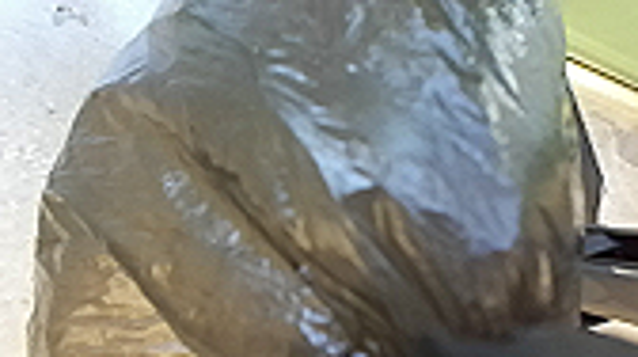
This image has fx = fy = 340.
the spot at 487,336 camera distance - 117 millimetres
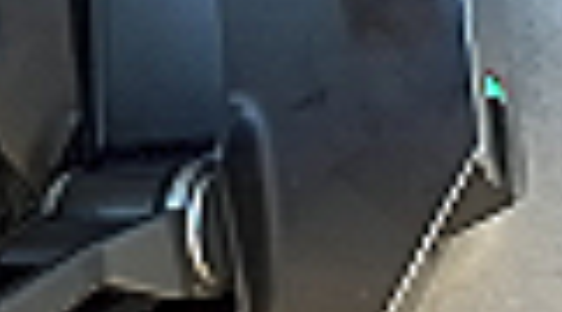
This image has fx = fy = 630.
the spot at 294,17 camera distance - 535 millimetres
